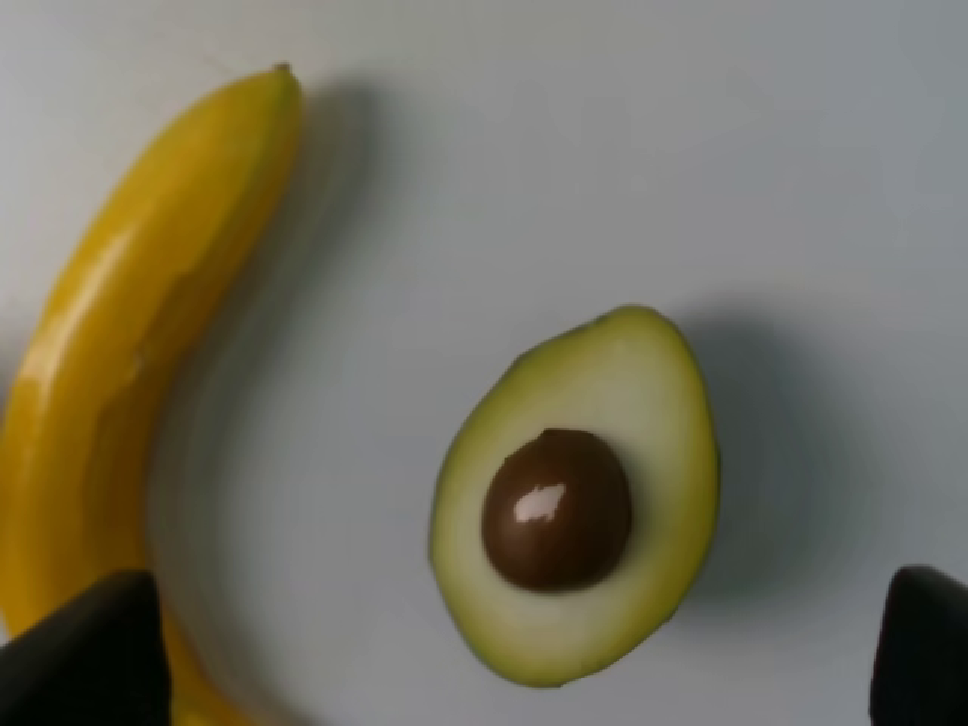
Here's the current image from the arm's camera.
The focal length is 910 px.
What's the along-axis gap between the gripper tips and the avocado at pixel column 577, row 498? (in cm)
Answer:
7 cm.
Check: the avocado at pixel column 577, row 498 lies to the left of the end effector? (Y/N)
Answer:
N.
